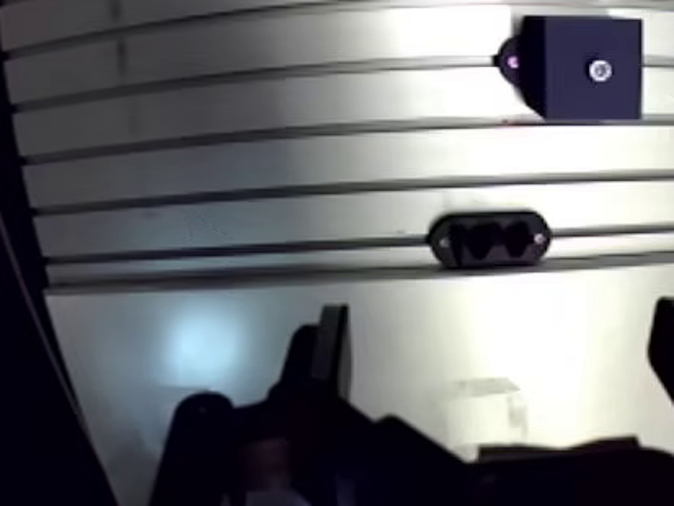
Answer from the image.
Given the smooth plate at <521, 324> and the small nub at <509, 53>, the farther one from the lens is the smooth plate.
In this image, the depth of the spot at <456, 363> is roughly 56.4 centimeters.
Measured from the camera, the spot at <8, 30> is 48.2 centimeters away.
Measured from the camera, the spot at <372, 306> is 54.5 centimeters away.
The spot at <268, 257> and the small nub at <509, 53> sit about 26.6 centimeters from each other.
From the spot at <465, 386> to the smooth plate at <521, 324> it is 8.1 centimeters.
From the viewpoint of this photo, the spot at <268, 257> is 54.8 centimeters away.
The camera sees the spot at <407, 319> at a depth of 54.9 centimeters.
